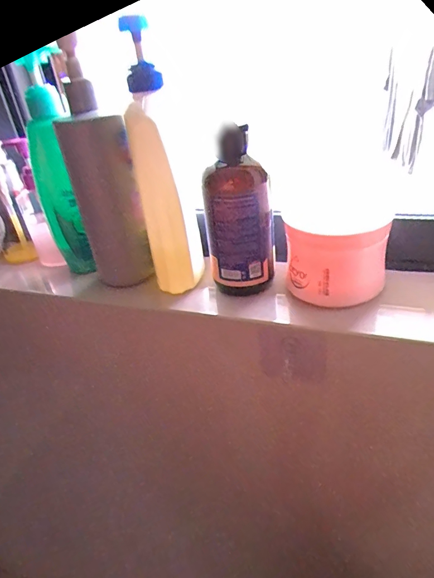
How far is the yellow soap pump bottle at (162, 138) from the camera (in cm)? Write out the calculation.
Edge pixels: (130, 15), (188, 291)
Real span ≈ 28.2 cm
Span in the image = sqrt((188 - 130)^2 + (291 - 15)^2) = 282 px
Focal length ≈ 410 px
Depth = focal length * real span / span in the image = 410 * 28.2 / 282 = 41.0 cm
